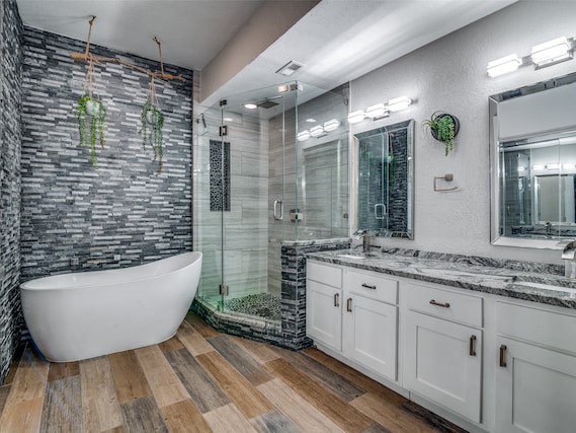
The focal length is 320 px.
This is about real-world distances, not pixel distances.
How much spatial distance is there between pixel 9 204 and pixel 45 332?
40.4 inches

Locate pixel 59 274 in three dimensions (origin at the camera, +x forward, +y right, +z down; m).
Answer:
(3.17, -2.20, 0.56)

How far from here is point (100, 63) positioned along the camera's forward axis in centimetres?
340

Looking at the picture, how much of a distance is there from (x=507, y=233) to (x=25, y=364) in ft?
12.2

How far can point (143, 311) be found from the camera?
9.10 ft

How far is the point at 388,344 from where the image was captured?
2088mm

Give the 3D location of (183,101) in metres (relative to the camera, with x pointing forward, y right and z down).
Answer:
(3.91, -1.25, -1.38)

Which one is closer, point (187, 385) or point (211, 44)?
point (187, 385)

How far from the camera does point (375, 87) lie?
9.85ft

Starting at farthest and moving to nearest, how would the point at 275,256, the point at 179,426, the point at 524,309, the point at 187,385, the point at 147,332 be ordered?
the point at 275,256 → the point at 147,332 → the point at 187,385 → the point at 179,426 → the point at 524,309

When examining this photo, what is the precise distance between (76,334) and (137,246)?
3.87 feet

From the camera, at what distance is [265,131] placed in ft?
11.1

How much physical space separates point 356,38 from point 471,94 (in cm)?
97

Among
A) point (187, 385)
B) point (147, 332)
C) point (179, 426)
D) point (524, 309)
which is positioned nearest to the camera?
point (524, 309)

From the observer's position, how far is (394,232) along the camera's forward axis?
2.80m

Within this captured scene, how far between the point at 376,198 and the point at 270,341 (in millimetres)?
1621

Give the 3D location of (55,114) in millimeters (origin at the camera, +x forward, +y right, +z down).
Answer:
(3159, -2229, -982)

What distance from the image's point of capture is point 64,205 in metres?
3.21

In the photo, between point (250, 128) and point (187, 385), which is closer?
point (187, 385)

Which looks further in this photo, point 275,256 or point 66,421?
point 275,256

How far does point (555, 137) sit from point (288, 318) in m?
2.32

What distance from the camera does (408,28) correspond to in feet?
7.71

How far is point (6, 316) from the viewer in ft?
8.08
